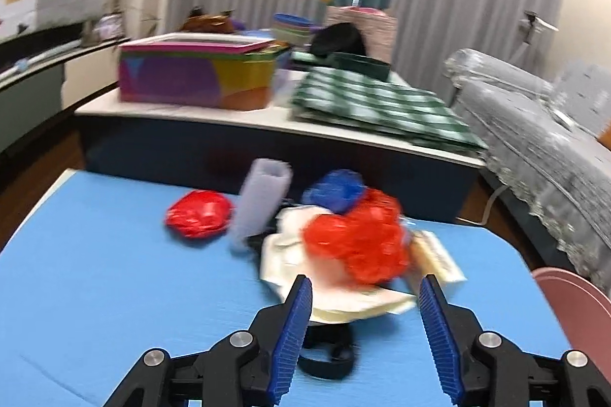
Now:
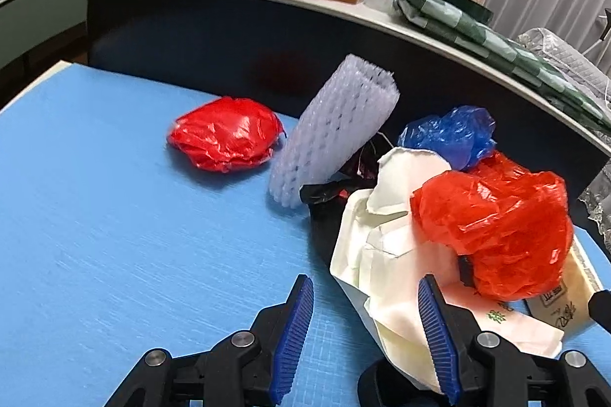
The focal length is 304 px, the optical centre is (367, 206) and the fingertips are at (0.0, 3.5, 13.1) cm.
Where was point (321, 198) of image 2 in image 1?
[259, 242]
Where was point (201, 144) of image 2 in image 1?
[186, 223]
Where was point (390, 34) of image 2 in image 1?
[286, 131]
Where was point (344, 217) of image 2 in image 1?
[264, 250]
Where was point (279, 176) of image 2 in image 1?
[235, 234]
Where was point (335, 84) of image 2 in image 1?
[251, 179]
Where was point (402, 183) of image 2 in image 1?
[294, 226]
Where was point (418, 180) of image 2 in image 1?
[302, 223]
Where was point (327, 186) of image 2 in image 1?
[261, 235]
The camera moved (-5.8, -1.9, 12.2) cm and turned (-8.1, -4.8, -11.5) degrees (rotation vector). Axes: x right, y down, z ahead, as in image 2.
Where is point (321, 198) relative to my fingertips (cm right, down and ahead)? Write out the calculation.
Match in image 1: (259, 242)
Lens distortion: too large to triangulate
Depth by eye ≈ 16.4 cm
Right of the camera = (x − centre x) × depth / focal length = (321 − 367) × 16.4 / 304 = -2.5 cm
Down from the camera = (y − centre y) × depth / focal length = (198 − 206) × 16.4 / 304 = -0.4 cm
Offset = (right, down, depth) − fingertips = (-2.5, -0.4, 16.4) − (0.0, 3.5, 13.1) = (-2.5, -3.9, 3.3) cm
Between the fingers? no
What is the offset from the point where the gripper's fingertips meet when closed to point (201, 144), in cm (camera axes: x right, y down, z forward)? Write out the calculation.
Match in image 1: (186, 223)
Lens distortion: too large to triangulate
Depth by eye ≈ 16.3 cm
Right of the camera ≈ -10.1 cm
Down from the camera ≈ -3.8 cm
Offset = (right, down, depth) − fingertips = (-10.1, -3.8, 16.3) − (0.0, 3.5, 13.1) = (-10.1, -7.3, 3.2) cm
Between the fingers? no
